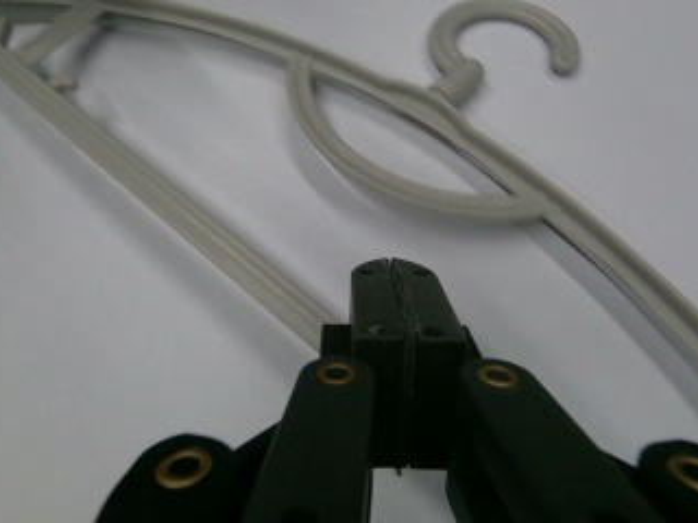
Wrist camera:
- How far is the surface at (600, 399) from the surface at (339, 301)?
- Around 8.5 centimetres.
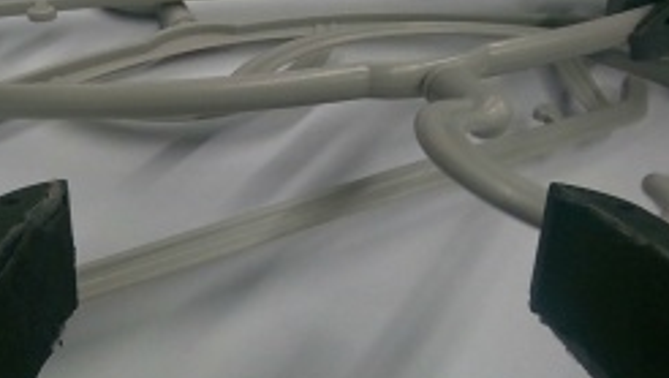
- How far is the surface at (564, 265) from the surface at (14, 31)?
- Around 22.6 centimetres.
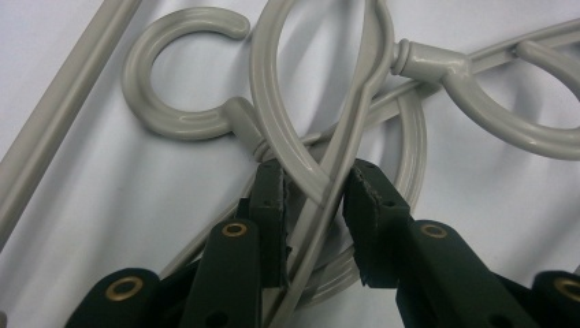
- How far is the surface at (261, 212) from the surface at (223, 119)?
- Around 6.2 centimetres.
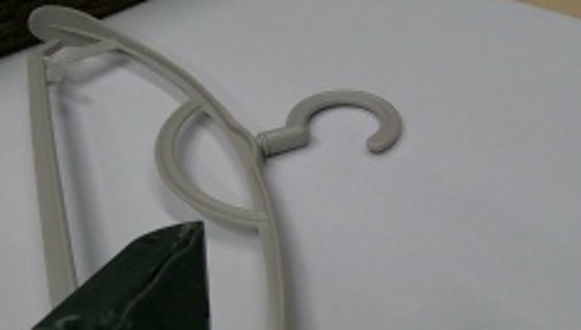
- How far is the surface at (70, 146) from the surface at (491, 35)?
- Around 28.5 centimetres.
